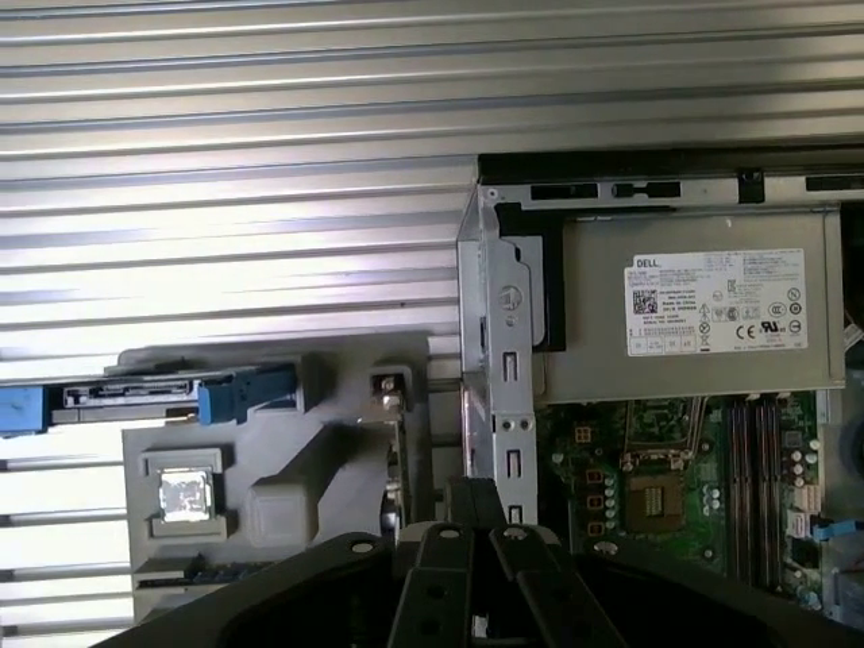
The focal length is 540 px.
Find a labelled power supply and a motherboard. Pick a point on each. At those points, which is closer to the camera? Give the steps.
Labelled power supply: at (593, 324), depth ~ 22.3 cm
Motherboard: at (593, 486), depth ~ 36.5 cm
Compare the depths: 22.3 < 36.5
Closer to the camera: labelled power supply
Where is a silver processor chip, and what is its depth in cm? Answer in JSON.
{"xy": [186, 494], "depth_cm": 36.2}
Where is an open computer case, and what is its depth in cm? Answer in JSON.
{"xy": [502, 338], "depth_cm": 20.8}
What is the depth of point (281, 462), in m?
0.374
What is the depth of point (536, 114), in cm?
37.9
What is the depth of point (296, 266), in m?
0.379
